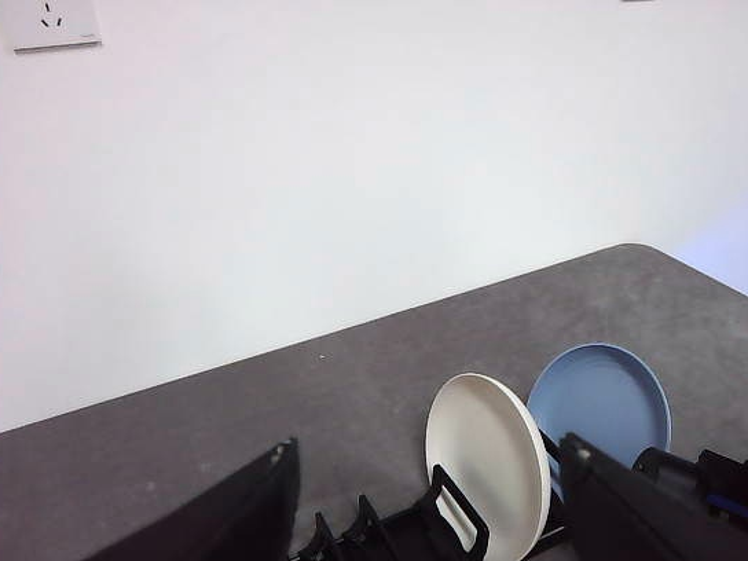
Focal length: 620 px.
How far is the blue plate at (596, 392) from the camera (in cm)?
73.6
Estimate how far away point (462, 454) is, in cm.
70.8
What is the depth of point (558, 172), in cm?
109.9
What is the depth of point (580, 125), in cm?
107.0
